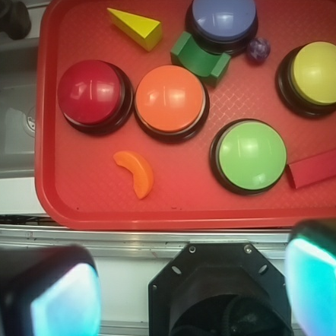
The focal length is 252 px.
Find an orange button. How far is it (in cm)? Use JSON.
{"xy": [170, 102], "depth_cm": 25.6}
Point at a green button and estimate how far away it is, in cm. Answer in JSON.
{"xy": [251, 156], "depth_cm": 25.8}
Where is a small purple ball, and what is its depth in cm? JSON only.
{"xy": [257, 49], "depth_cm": 27.2}
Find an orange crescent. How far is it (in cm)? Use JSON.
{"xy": [136, 173], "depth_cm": 27.5}
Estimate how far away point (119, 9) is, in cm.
29.3
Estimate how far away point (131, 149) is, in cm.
28.8
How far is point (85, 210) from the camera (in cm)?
28.3
